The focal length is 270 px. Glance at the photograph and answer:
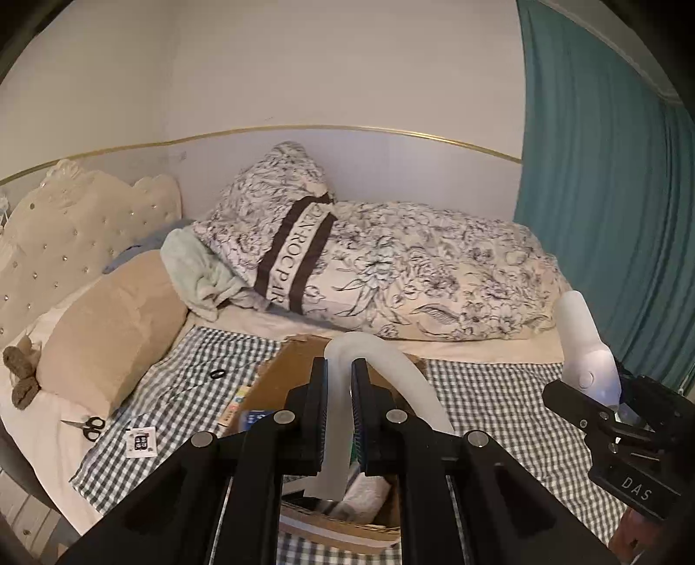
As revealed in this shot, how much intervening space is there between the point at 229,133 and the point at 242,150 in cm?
14.9

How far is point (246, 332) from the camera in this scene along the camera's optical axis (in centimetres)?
68.6

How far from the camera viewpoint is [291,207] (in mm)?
696

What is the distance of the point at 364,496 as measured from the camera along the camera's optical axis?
281 mm

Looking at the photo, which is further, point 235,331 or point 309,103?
point 309,103

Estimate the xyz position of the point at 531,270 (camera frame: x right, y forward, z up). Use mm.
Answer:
(644, 716, 93)

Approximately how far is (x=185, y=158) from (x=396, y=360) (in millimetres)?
1781

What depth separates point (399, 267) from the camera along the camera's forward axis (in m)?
0.67

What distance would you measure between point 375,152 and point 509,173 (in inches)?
27.72

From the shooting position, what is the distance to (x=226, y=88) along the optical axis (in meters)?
1.08

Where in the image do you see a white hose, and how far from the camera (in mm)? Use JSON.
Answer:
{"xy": [391, 374], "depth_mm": 131}

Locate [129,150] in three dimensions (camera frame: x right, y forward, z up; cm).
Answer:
(-116.7, 99.1, 83.1)

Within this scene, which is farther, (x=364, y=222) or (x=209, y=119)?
(x=209, y=119)

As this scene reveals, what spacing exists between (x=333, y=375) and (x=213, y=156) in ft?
5.33

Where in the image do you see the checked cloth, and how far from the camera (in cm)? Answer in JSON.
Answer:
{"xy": [196, 391], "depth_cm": 47.0}

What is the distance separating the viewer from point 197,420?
0.42 meters

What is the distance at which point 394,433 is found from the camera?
73 mm

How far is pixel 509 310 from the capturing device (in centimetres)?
64.7
